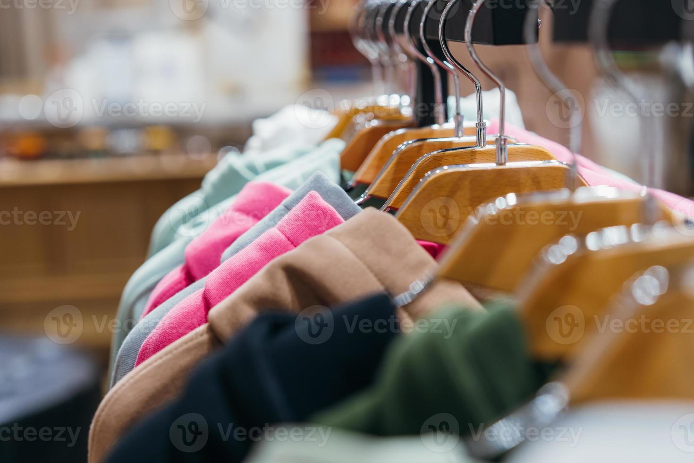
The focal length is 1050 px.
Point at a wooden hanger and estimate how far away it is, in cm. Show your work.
Position in the image: (533, 232)
Edges: (439, 270), (662, 205)
Size in pixels = √((662 - 439)² + (270 - 205)²) = 232 px
Real size ≈ 19.6 cm
Distance = focal length × real size / size in pixels = 1050 × 19.6 / 232 = 88.7 cm
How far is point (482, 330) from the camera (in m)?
0.762
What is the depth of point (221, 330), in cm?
89.3
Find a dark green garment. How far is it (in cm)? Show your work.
Position in the image: (445, 376)
Edges: (317, 422), (525, 347)
Size in pixels = √((525 - 317)² + (422 - 347)²) = 221 px
Real size ≈ 16.0 cm
Distance = focal length × real size / size in pixels = 1050 × 16.0 / 221 = 76.0 cm
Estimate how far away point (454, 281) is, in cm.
89.2
